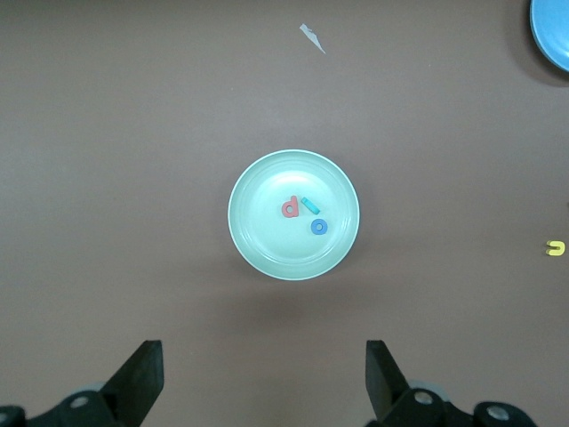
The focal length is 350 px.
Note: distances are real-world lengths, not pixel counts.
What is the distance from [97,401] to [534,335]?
0.665m

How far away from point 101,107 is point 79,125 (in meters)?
0.046

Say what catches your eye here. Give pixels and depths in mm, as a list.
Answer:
- green plate (267,187): 532 mm

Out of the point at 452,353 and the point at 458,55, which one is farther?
the point at 452,353

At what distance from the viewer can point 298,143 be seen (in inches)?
20.94

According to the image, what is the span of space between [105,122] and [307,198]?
0.334 metres

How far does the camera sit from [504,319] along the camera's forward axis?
1.830 feet

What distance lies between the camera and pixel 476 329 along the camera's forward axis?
56.0 centimetres

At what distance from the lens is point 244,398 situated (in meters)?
0.574

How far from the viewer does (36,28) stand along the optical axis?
20.30 inches

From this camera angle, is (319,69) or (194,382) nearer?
(319,69)

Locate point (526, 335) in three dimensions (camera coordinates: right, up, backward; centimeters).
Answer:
(39.3, -19.4, -56.0)

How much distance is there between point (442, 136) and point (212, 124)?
0.354m

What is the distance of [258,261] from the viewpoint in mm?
529

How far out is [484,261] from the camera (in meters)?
0.548

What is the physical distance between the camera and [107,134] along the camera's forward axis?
1.744ft

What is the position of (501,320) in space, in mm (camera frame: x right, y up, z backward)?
(351, -169, -558)

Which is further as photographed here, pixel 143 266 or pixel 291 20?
pixel 143 266
